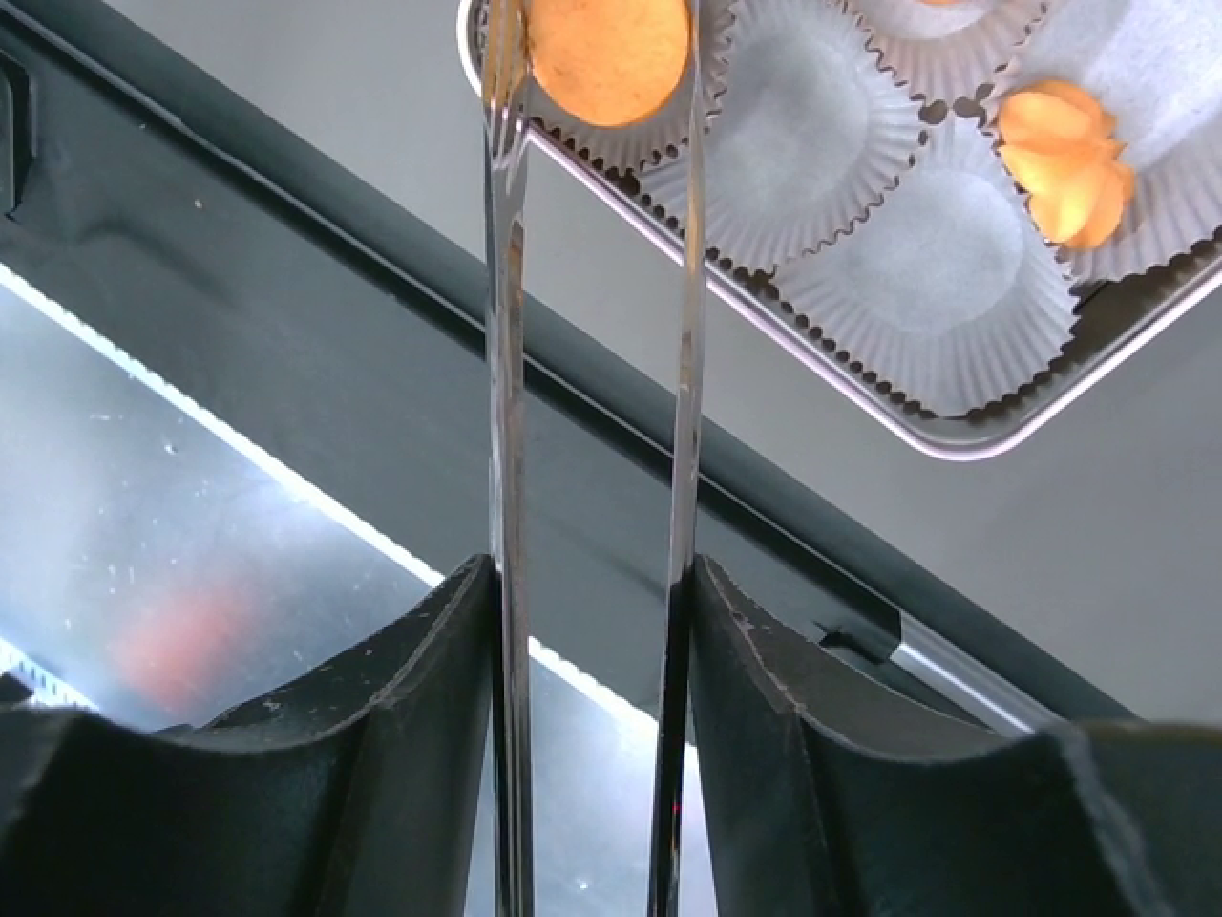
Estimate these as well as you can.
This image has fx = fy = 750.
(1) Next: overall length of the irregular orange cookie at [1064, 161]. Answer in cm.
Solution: Approximately 4.1cm.
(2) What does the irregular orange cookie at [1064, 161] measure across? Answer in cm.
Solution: Approximately 2.5cm.
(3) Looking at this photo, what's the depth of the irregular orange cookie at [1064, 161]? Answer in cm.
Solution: About 17.2cm from the camera.
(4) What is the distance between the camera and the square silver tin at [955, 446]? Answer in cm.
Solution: Around 19.9cm.
